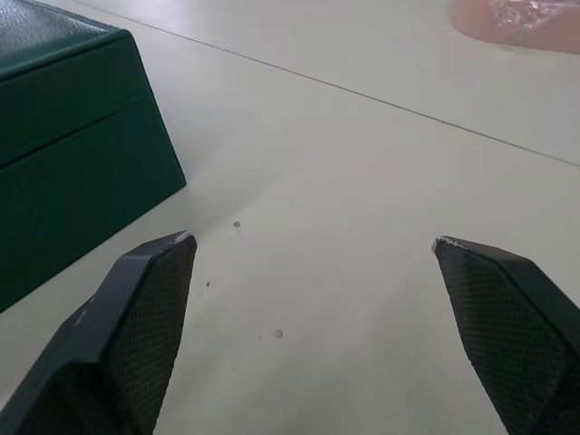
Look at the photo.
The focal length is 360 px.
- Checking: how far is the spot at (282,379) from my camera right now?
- 4.7 in
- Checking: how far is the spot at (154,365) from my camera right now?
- 2.7 in
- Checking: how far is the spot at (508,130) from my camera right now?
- 8.1 in
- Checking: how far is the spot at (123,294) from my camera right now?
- 2.5 in
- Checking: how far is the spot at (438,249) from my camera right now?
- 3.9 in
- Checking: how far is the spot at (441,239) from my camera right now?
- 3.9 in
